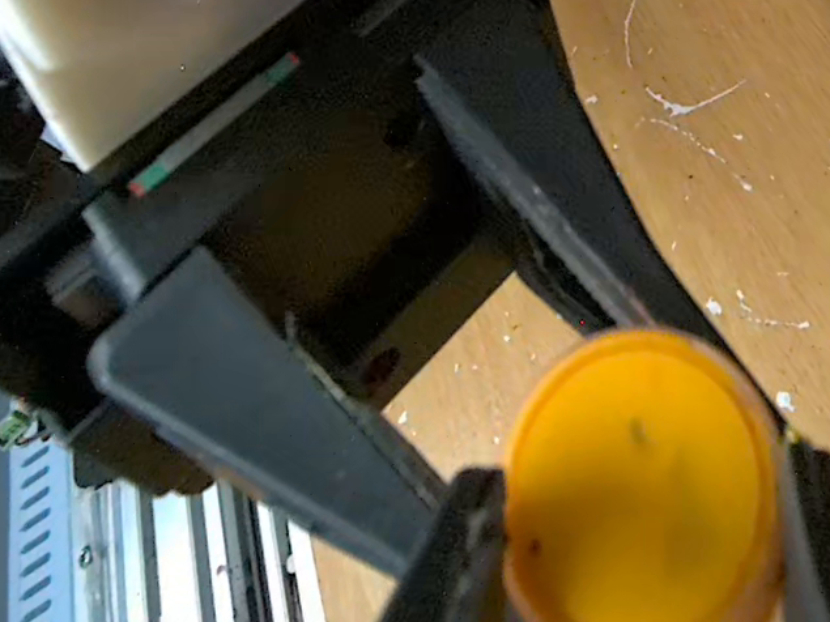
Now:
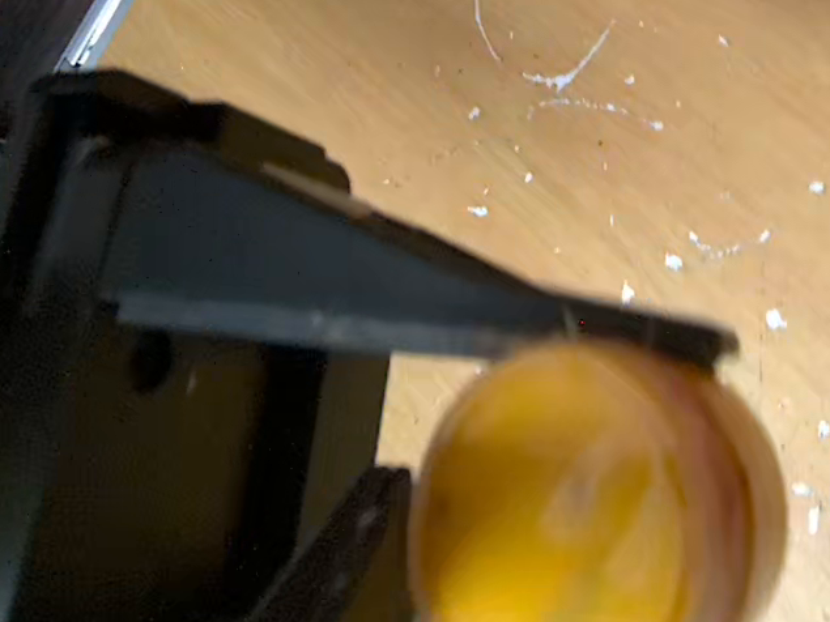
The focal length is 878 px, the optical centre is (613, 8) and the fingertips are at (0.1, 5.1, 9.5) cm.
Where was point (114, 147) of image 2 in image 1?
out of view
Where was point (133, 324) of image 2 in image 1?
[422, 94]
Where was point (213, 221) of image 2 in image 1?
[513, 70]
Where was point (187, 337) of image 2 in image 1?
[435, 132]
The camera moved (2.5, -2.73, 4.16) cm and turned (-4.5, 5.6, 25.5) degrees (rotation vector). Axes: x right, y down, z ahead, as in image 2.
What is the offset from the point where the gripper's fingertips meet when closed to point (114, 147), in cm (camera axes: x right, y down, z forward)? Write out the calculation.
Match in image 1: out of view, so can't triangulate
Estimated depth ≈ 12.5 cm
Right of the camera = (x − centre x) × depth ÷ focal length = (114 − 613) × 12.5 ÷ 878 = -7.1 cm
Down from the camera = (y − centre y) × depth ÷ focal length = (147 − 8) × 12.5 ÷ 878 = 2.0 cm
Offset = (right, down, depth) − fingertips = (-7.1, 2.0, 12.5) − (0.1, 5.1, 9.5) = (-7.2, -3.1, 3.0) cm
Between the fingers? no
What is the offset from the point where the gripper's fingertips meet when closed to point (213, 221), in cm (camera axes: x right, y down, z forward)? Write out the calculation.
Match in image 1: (513, 70)
Lens distortion: small
With the camera's turn undone = (513, 70) rotated by (4.5, -5.6, -25.5) degrees = (450, 60)
Disparity in x = 450 − 213 = 237 px
Pixels from centre = 450 − 613 = -163 px
Depth = (focal length × move right − pixels from centre × move ahead) ÷ disparity = (878 × 2.5 − (-163) × 4.16) ÷ 237 = (2195 − (-678.08)) ÷ 237 = 2873.08 ÷ 237 = 12.1 cm
Right of the camera ≈ -5.6 cm
Down from the camera ≈ 2.8 cm
Offset = (right, down, depth) − fingertips = (-5.6, 2.8, 12.1) − (0.1, 5.1, 9.5) = (-5.7, -2.3, 2.6) cm
Between the fingers? no
